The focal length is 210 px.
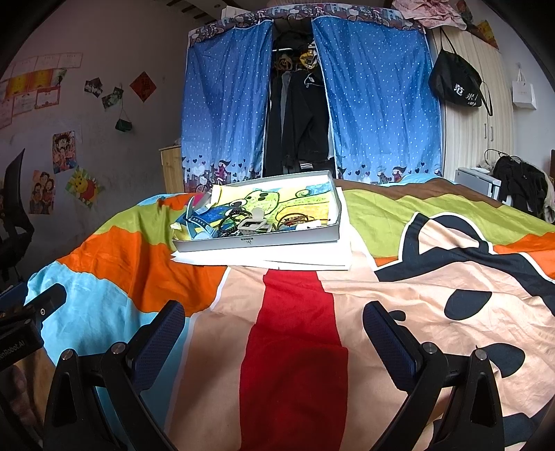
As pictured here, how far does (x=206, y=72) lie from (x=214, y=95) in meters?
0.194

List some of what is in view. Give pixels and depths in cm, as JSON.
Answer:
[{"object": "shallow white tray", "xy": [257, 240], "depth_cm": 38.3}, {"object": "colourful bedspread", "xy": [416, 278], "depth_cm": 30.7}, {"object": "blue dotted wardrobe curtain", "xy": [225, 110], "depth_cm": 109.4}]

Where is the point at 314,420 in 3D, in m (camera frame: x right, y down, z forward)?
(0.036, 0.159, 0.138)

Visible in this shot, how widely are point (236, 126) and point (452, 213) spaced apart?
1.164 metres

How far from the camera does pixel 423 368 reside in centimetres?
5.3

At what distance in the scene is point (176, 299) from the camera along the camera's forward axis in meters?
0.298

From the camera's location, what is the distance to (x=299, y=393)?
165 millimetres

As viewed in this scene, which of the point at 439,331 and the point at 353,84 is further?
the point at 353,84

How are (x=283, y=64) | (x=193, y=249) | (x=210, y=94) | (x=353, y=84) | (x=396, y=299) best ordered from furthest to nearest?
(x=210, y=94)
(x=283, y=64)
(x=353, y=84)
(x=193, y=249)
(x=396, y=299)

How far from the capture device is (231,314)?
31.0cm

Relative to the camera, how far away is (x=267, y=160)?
1.184m

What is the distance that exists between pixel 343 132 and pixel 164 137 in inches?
88.12

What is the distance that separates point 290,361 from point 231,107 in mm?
1303

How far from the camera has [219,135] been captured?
118.2 centimetres

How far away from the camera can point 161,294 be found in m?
0.302

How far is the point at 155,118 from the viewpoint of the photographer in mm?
1986

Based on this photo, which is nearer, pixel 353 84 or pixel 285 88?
pixel 353 84

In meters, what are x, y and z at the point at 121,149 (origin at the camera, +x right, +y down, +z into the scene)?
(-1.604, -0.977, 1.666)
